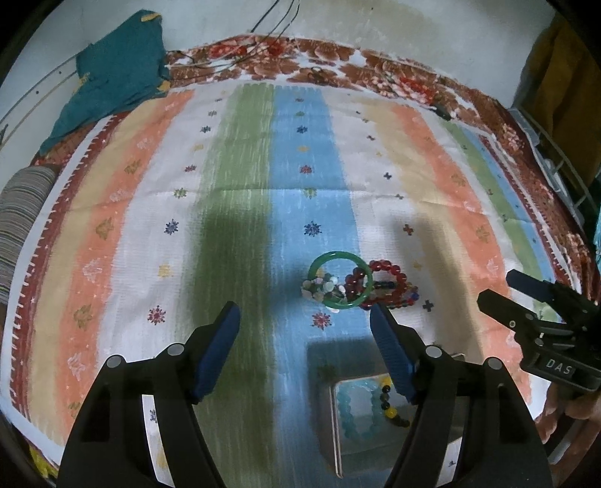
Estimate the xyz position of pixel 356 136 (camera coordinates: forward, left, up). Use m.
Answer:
(0.417, -0.103, 0.225)

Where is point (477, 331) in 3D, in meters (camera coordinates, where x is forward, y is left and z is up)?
(0.251, -0.252, -0.122)

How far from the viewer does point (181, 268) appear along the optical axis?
24.4cm

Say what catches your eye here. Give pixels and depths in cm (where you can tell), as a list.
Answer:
- pale blue bracelet [351,407]
- striped roll [18,217]
- pale stone bracelet [319,287]
- teal cloth [112,75]
- green bangle [340,280]
- metal tin [370,409]: 19.2 cm

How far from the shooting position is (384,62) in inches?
23.94

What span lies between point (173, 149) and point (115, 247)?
0.204 metres

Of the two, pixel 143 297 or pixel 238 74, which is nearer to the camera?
pixel 143 297

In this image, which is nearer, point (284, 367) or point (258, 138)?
point (284, 367)

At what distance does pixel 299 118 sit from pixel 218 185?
238mm

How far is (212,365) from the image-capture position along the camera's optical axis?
0.256 feet

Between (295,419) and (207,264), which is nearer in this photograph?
(295,419)

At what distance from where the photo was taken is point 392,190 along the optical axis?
0.351 m

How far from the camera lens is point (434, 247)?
309mm

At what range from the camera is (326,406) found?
164mm

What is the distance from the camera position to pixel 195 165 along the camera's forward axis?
32.5cm

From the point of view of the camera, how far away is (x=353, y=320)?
0.248m

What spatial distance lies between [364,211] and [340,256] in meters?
0.084

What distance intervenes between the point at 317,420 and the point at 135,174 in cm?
44.2
